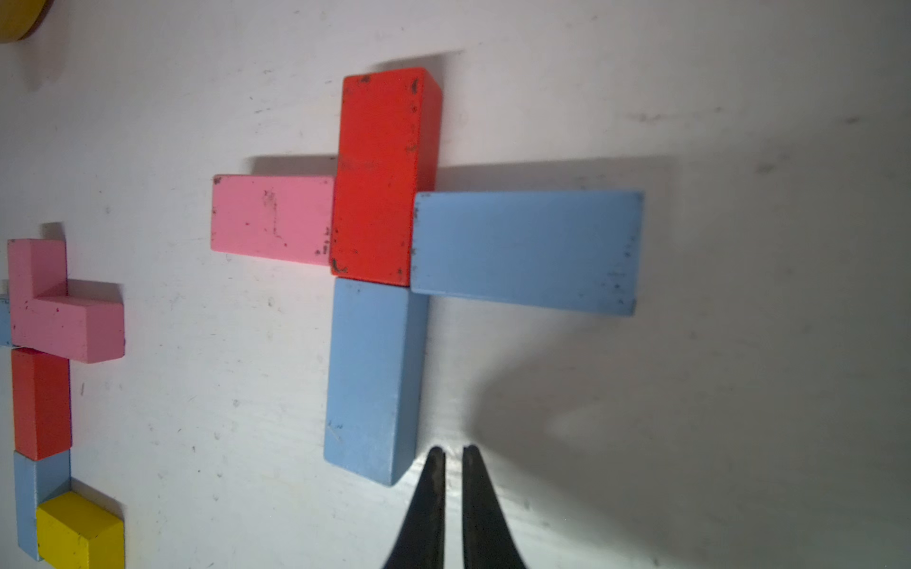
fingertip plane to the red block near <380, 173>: 3.9cm
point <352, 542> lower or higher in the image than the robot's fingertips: Lower
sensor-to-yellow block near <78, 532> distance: 17.5cm
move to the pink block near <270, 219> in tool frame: Left 6.7cm; up 5.5cm; forward 4.9cm
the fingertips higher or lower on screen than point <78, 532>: Higher
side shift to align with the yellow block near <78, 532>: Left 20.6cm
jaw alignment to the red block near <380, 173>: Left 2.3cm; up 7.1cm
